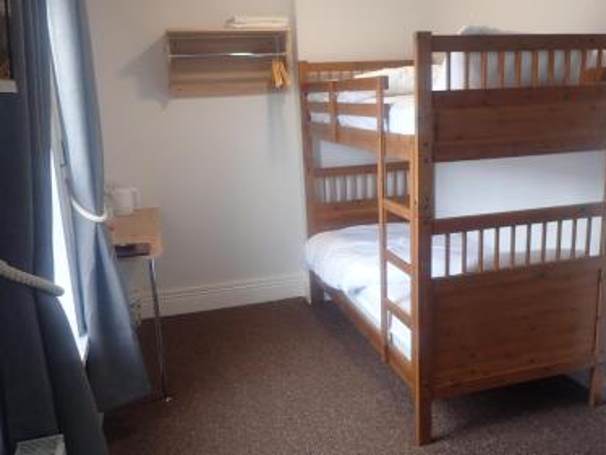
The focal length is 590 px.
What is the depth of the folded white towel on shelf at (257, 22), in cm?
342.4
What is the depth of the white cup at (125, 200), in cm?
322.5
